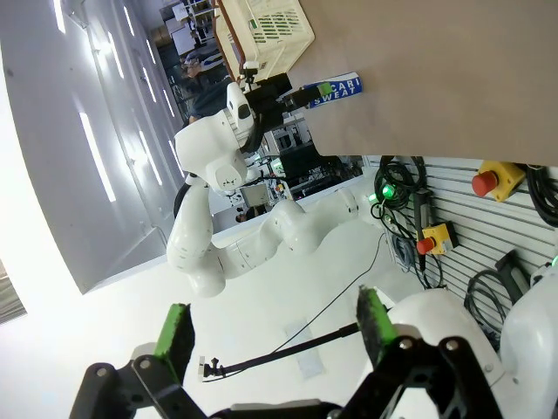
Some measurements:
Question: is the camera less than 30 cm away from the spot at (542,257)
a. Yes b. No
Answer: b

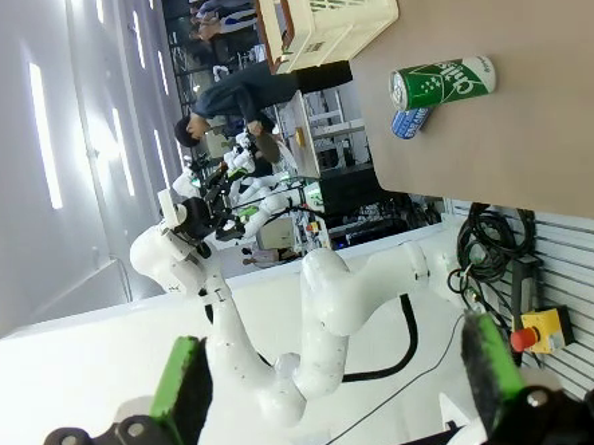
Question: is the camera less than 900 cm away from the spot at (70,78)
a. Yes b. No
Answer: a

